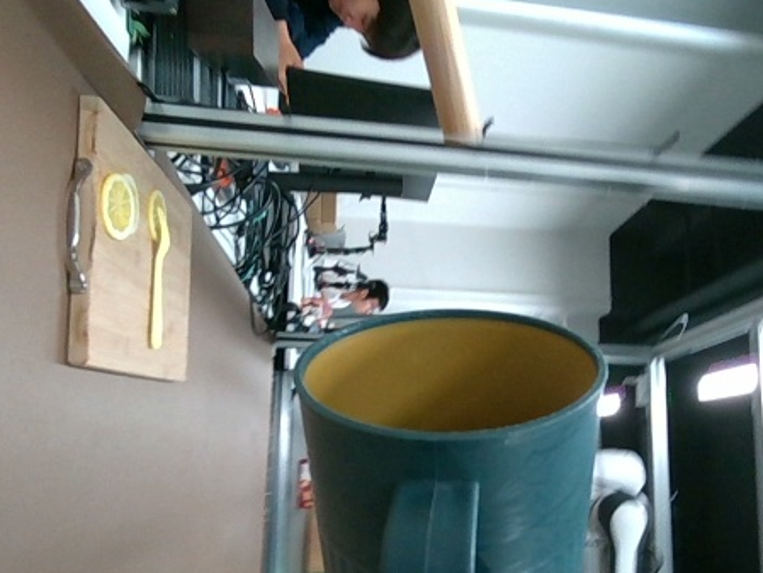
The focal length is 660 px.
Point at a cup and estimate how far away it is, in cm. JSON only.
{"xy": [507, 385], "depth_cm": 19.2}
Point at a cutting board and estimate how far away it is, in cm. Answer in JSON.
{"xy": [109, 313], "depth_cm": 60.4}
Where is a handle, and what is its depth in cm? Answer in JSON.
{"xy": [427, 565], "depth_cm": 11.7}
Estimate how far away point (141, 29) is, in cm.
68.3
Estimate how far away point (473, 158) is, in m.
0.748
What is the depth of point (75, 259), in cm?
55.2
